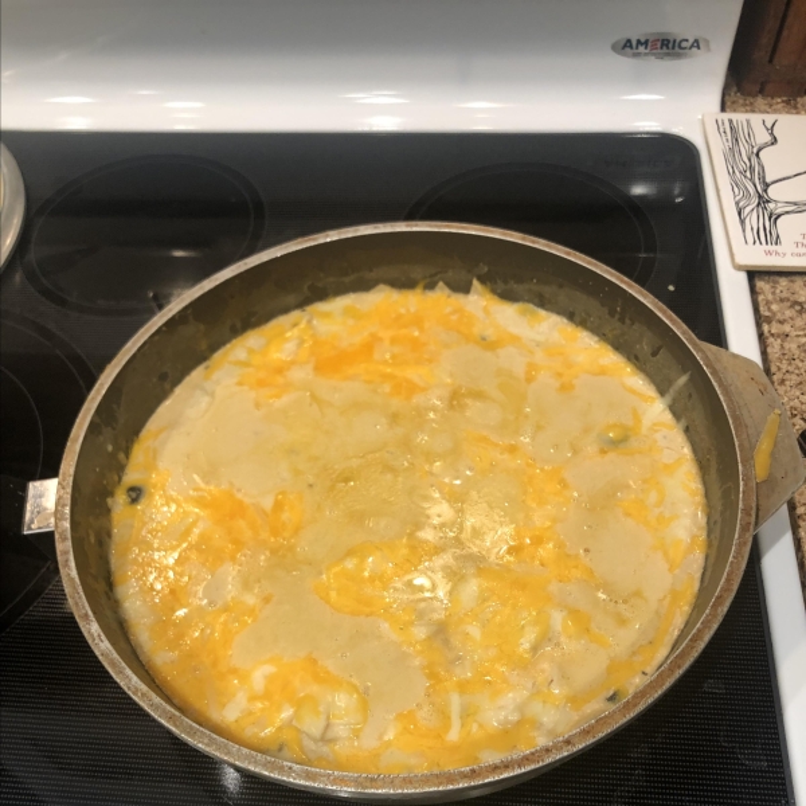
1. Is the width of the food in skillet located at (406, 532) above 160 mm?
Yes
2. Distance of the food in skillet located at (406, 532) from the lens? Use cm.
Roughly 51.5 cm.
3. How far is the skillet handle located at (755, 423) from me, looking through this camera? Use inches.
Maybe 19.1 in.
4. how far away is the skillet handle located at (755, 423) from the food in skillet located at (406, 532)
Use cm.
Estimated: 16.0 cm.
